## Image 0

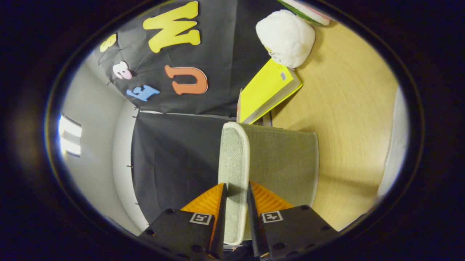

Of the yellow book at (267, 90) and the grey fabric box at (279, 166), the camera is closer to the grey fabric box.
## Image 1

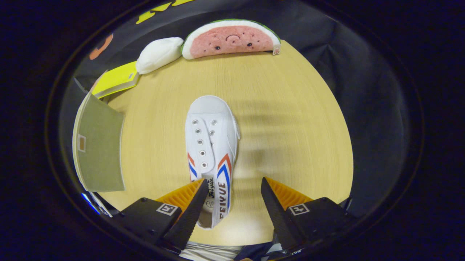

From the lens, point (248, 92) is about 24.3cm away.
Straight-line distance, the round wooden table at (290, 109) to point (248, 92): 10.1cm.
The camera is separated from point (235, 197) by 17.5cm.
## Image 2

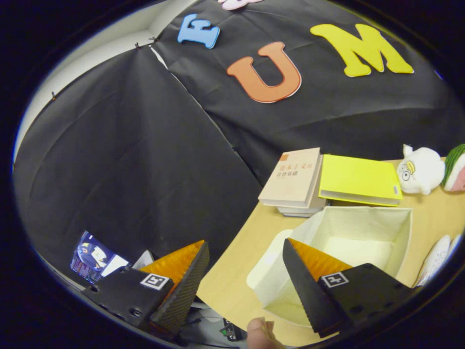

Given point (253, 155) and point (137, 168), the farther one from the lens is point (253, 155).
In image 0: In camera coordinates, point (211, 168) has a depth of 93.8cm.
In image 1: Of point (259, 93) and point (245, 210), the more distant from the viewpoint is point (259, 93).
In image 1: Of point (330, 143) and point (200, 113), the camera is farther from point (330, 143).
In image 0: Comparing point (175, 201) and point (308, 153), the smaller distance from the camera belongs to point (308, 153).
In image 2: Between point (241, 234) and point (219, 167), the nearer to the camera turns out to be point (241, 234).
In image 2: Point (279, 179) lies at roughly 49.9cm from the camera.
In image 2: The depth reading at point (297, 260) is 9.9cm.
